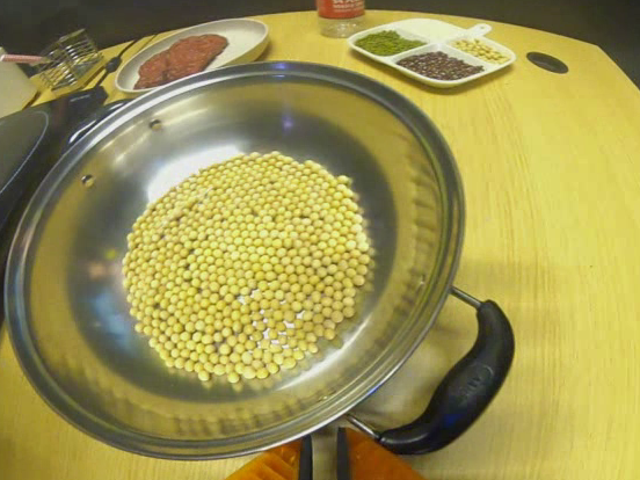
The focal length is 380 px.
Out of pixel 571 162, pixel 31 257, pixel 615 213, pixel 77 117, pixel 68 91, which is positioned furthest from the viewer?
pixel 68 91

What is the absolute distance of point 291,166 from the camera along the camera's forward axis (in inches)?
9.69

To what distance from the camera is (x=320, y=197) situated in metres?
0.23

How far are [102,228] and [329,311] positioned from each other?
0.17 meters

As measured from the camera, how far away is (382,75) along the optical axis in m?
0.35

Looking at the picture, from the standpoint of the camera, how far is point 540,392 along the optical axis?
16.3 centimetres

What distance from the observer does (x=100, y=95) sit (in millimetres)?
332

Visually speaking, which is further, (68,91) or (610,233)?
(68,91)

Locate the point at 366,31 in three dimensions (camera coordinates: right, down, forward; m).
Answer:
(0.056, -0.294, 0.388)

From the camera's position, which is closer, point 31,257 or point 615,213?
point 31,257

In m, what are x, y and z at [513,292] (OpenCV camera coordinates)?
(0.117, 0.033, 0.201)

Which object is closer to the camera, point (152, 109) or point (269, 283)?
point (269, 283)

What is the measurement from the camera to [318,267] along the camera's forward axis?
208 mm

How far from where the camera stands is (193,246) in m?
0.23

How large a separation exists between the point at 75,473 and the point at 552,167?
0.44 meters

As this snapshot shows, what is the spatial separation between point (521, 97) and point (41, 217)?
431 mm

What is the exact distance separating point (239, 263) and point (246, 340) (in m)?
0.05

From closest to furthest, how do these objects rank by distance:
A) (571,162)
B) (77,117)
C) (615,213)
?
(615,213) → (571,162) → (77,117)

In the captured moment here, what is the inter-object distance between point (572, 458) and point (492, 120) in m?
0.30

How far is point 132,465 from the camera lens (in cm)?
16.3

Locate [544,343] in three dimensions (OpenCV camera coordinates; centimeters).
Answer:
(13.1, 6.4, 17.9)

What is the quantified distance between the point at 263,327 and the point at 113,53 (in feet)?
2.22

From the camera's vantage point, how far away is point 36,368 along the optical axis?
142 mm
